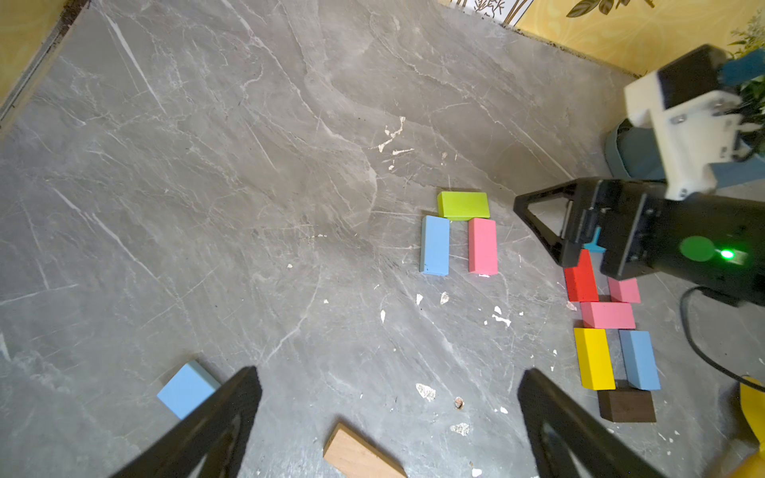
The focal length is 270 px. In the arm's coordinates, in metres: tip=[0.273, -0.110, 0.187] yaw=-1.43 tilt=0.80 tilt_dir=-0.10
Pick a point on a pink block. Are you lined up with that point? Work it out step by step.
Pink block: at (482, 228)
Going straight down, the gripper lands at: (342, 343)
Gap right in the picture ≈ 0.157 m
Gap up in the picture ≈ 0.116 m
Picture right, in the arm's axes = (cos(yaw), sin(yaw)) = (cos(-1.43), sin(-1.43)) = (0.140, -0.990)
Picture up, in the arm's axes = (-sin(yaw), cos(yaw)) = (0.990, 0.140)
Move = gap right × picture right + gap up × picture up = 0.157 × (0.140, -0.990) + 0.116 × (0.990, 0.140) = (0.137, -0.139) m
Goal = tip + move = (0.273, -0.110) + (0.137, -0.139) = (0.410, -0.249) m
Distance to move = √(0.137² + (-0.139)²) = 0.195 m
Lined up (within 0.02 m)? 0.195 ≥ 0.02, so no
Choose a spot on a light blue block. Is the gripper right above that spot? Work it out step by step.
Light blue block: at (434, 251)
Going straight down, the gripper lands at: (342, 343)
Gap right in the picture ≈ 0.095 m
Gap up in the picture ≈ 0.088 m
Picture right, in the arm's axes = (cos(yaw), sin(yaw)) = (cos(-1.43), sin(-1.43)) = (0.140, -0.990)
Picture up, in the arm's axes = (-sin(yaw), cos(yaw)) = (0.990, 0.140)
Move = gap right × picture right + gap up × picture up = 0.095 × (0.140, -0.990) + 0.088 × (0.990, 0.140) = (0.100, -0.082) m
Goal = tip + move = (0.273, -0.110) + (0.100, -0.082) = (0.373, -0.192) m
Distance to move = √(0.100² + (-0.082)²) = 0.129 m
Lined up (within 0.02 m)? 0.129 ≥ 0.02, so no
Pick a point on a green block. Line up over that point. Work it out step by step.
Green block: at (460, 206)
Going straight down, the gripper lands at: (342, 343)
Gap right in the picture ≈ 0.131 m
Gap up in the picture ≈ 0.140 m
Picture right, in the arm's axes = (cos(yaw), sin(yaw)) = (cos(-1.43), sin(-1.43)) = (0.140, -0.990)
Picture up, in the arm's axes = (-sin(yaw), cos(yaw)) = (0.990, 0.140)
Move = gap right × picture right + gap up × picture up = 0.131 × (0.140, -0.990) + 0.140 × (0.990, 0.140) = (0.157, -0.110) m
Goal = tip + move = (0.273, -0.110) + (0.157, -0.110) = (0.430, -0.220) m
Distance to move = √(0.157² + (-0.110)²) = 0.192 m
Lined up before the move (within 0.02 m)? 0.192 ≥ 0.02, so no
